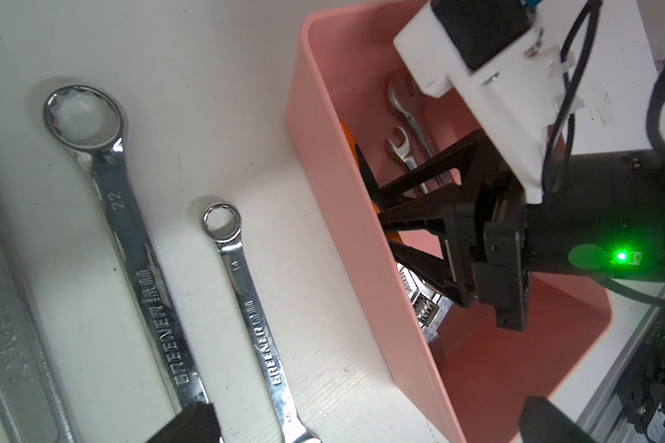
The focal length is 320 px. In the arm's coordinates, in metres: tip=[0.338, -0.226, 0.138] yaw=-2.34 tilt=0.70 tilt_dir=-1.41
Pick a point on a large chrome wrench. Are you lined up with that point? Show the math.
Large chrome wrench: pixel (33, 404)
Where the gripper would land if lowered vertically: (284, 330)
Gap right in the picture ≈ -0.117 m
Gap up in the picture ≈ -0.021 m
Picture right, in the arm's axes = (cos(yaw), sin(yaw)) = (cos(-2.34), sin(-2.34)) = (-0.696, -0.718)
Picture up, in the arm's axes = (-sin(yaw), cos(yaw)) = (0.718, -0.696)
Move = gap right × picture right + gap up × picture up = -0.117 × (-0.696, -0.718) + (-0.021) × (0.718, -0.696) = (0.066, 0.099) m
Target = tip + move = (0.338, -0.226) + (0.066, 0.099) = (0.404, -0.127) m
Length of the move = √(0.066² + 0.099²) = 0.119 m
Lined up (within 0.02 m)? 0.119 ≥ 0.02, so no
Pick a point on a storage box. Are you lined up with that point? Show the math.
Storage box: pixel (468, 380)
Where the gripper would land if lowered vertically: (284, 330)
Gap right in the picture ≈ 0.126 m
Gap up in the picture ≈ -0.040 m
Picture right, in the arm's axes = (cos(yaw), sin(yaw)) = (cos(-2.34), sin(-2.34)) = (-0.696, -0.718)
Picture up, in the arm's axes = (-sin(yaw), cos(yaw)) = (0.718, -0.696)
Move = gap right × picture right + gap up × picture up = 0.126 × (-0.696, -0.718) + (-0.040) × (0.718, -0.696) = (-0.116, -0.063) m
Target = tip + move = (0.338, -0.226) + (-0.116, -0.063) = (0.222, -0.289) m
Length of the move = √((-0.116)² + (-0.063)²) = 0.132 m
Lined up (within 0.02 m)? 0.132 ≥ 0.02, so no
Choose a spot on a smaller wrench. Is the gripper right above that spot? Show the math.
Smaller wrench: pixel (400, 151)
Where the gripper would land if lowered vertically: (284, 330)
Gap right in the picture ≈ 0.085 m
Gap up in the picture ≈ 0.121 m
Picture right, in the arm's axes = (cos(yaw), sin(yaw)) = (cos(-2.34), sin(-2.34)) = (-0.696, -0.718)
Picture up, in the arm's axes = (-sin(yaw), cos(yaw)) = (0.718, -0.696)
Move = gap right × picture right + gap up × picture up = 0.085 × (-0.696, -0.718) + 0.121 × (0.718, -0.696) = (0.028, -0.145) m
Target = tip + move = (0.338, -0.226) + (0.028, -0.145) = (0.366, -0.371) m
Length of the move = √(0.028² + (-0.145)²) = 0.148 m
Lined up (within 0.02 m)? 0.148 ≥ 0.02, so no
